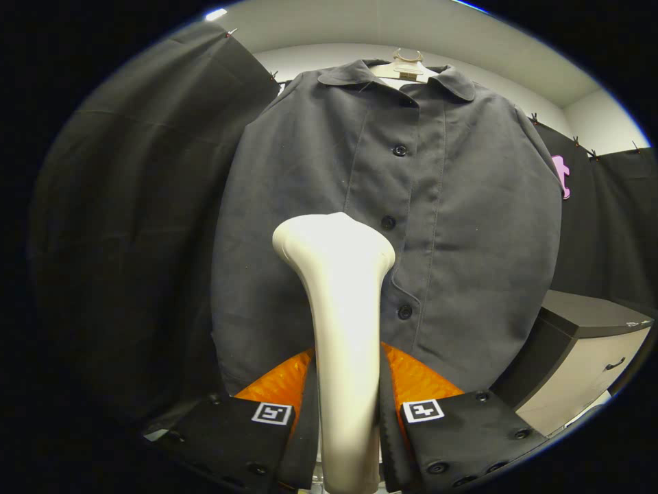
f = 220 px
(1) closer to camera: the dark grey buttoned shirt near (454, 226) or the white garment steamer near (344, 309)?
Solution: the white garment steamer
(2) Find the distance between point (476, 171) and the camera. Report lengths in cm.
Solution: 21.4 cm
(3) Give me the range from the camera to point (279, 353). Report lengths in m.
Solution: 0.225 m
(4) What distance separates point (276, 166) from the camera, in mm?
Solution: 250 mm
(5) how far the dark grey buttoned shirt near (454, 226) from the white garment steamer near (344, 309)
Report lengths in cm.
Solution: 17.3 cm
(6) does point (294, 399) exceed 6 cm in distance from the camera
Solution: yes
